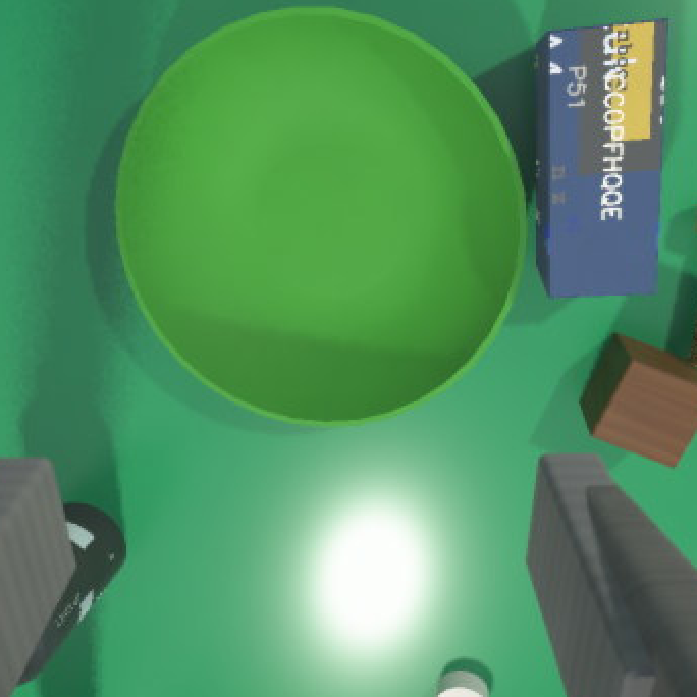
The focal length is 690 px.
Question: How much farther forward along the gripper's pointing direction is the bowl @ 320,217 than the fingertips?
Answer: roughly 10.4 inches

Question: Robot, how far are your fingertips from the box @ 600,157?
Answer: roughly 8.5 inches

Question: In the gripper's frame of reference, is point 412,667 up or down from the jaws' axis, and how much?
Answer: 12.1 inches down

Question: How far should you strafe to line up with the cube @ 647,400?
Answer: 5.4 inches right

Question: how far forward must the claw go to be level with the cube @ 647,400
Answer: roughly 7.6 inches

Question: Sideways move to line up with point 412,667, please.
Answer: 1.6 inches right

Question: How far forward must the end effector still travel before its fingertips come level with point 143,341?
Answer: roughly 10.9 inches

